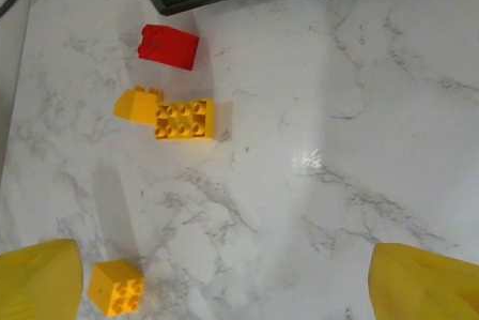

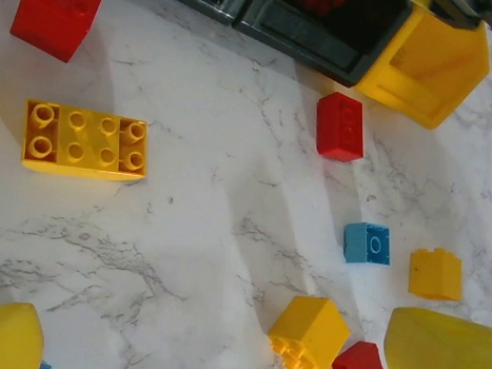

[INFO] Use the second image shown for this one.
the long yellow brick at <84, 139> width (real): 3.3 cm.
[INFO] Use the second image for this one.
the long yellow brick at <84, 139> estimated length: 6.1 cm.
